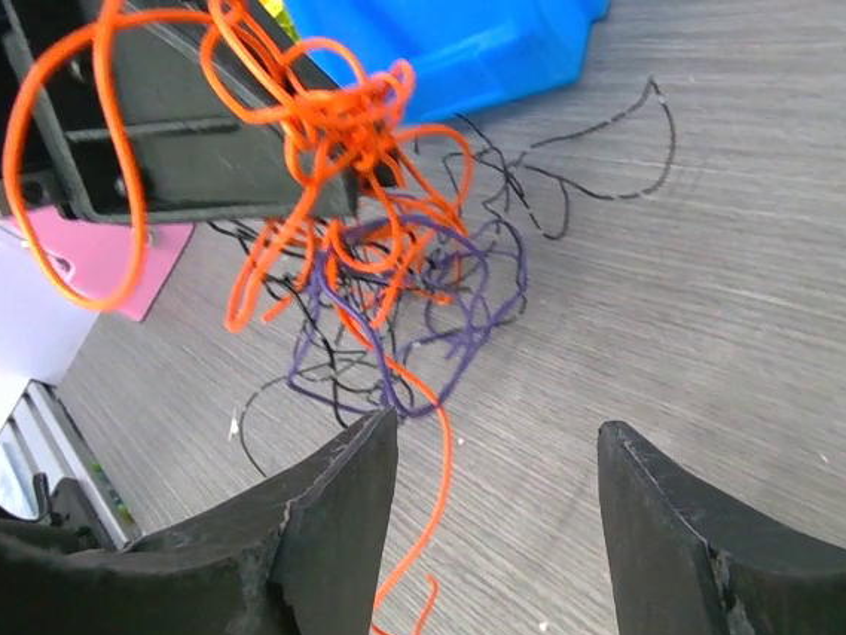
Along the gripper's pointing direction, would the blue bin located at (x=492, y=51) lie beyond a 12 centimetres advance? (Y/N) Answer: Y
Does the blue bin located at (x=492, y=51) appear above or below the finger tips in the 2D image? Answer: above
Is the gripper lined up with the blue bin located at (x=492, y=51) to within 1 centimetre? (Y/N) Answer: N
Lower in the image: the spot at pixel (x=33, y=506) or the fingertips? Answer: the spot at pixel (x=33, y=506)
